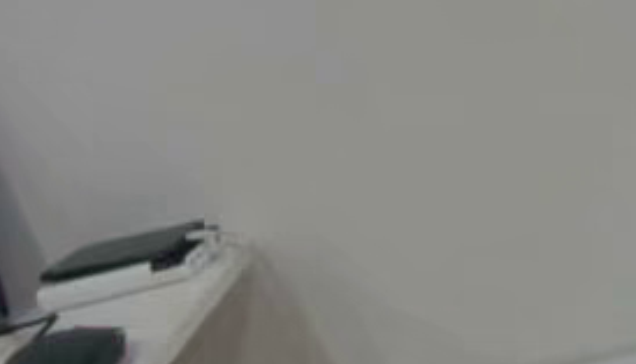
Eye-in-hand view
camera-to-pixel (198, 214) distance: 74.4 cm
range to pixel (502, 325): 69.7 cm
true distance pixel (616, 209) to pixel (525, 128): 10.8 cm
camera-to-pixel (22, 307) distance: 78.7 cm
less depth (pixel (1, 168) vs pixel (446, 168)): pixel (446, 168)
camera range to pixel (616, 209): 64.8 cm
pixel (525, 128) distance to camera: 65.1 cm
